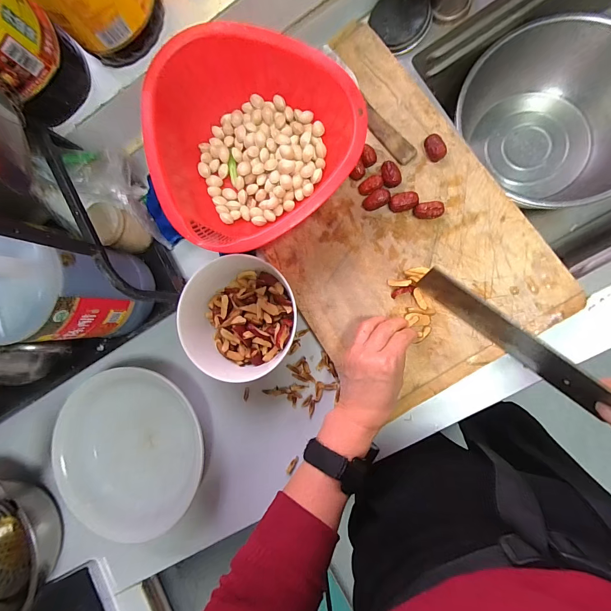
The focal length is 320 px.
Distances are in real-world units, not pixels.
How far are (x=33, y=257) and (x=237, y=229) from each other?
213 mm

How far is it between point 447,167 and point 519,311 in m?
0.19

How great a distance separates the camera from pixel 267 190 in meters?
0.42

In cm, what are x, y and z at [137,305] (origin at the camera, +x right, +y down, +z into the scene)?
(-21.8, 0.0, 41.6)

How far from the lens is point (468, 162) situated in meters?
0.39

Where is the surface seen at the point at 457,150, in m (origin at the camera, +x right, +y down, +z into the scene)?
(0.185, -0.188, 0.390)

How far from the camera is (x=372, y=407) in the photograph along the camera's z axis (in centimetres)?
33.1

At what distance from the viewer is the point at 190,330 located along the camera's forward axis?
411 millimetres

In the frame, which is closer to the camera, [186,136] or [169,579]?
[186,136]

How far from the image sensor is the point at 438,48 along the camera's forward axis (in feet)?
1.47

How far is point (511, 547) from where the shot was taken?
244 millimetres

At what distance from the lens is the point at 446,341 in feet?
1.26

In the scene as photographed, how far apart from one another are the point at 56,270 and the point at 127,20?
278mm

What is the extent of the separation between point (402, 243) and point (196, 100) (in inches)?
12.21

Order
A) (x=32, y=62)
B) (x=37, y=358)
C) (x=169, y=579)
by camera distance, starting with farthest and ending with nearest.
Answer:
(x=169, y=579)
(x=37, y=358)
(x=32, y=62)

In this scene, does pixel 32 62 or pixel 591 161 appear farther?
pixel 591 161

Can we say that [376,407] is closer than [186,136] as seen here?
Yes

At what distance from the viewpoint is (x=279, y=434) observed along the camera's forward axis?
44.9 centimetres

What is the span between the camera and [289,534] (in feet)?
0.97

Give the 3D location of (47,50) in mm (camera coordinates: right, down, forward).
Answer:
(-282, -278, 350)

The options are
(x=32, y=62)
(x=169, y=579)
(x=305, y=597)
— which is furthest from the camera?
(x=169, y=579)

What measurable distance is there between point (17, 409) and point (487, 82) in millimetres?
952

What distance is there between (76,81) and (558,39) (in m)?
0.71
